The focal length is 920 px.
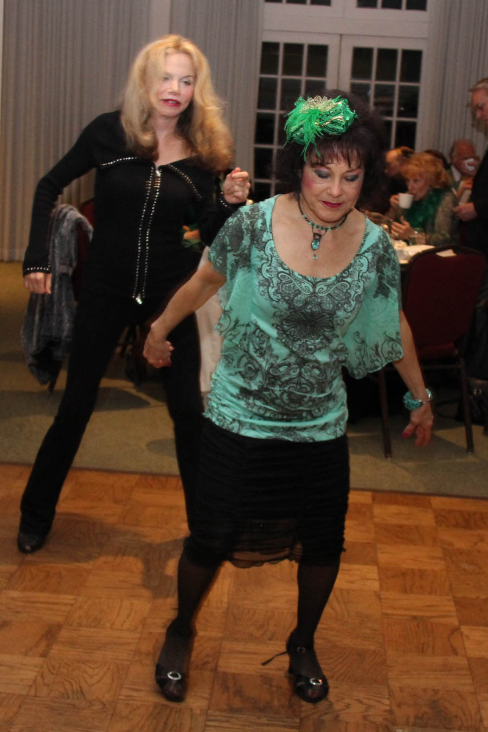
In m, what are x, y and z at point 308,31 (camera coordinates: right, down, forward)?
(0.67, -3.46, 9.48)

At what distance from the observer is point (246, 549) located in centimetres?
205

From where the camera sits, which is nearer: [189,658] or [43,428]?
[189,658]

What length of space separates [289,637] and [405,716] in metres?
0.33

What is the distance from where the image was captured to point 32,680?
221 centimetres

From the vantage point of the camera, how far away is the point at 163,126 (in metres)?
2.64

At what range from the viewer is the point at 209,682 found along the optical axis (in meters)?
2.24

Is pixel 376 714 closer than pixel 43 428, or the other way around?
pixel 376 714

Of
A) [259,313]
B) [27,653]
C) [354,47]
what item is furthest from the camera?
[354,47]

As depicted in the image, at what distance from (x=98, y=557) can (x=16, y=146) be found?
25.6 ft

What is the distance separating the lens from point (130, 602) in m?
2.64

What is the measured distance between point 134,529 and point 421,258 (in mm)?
1816

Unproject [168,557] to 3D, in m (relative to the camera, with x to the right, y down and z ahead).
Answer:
(-0.24, 0.62, 2.96)

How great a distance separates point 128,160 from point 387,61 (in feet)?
25.0

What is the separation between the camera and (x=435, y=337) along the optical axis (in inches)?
170

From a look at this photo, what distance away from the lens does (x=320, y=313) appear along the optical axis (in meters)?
1.86

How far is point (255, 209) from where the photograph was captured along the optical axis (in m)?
1.93

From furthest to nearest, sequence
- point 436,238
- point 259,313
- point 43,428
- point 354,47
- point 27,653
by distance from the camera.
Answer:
point 354,47
point 436,238
point 43,428
point 27,653
point 259,313

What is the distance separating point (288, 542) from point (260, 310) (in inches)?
21.6

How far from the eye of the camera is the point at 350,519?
3367 millimetres

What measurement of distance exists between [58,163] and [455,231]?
298 cm

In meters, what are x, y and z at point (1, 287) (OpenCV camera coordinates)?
(-2.21, -0.71, 8.35)

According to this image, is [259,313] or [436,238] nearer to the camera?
[259,313]
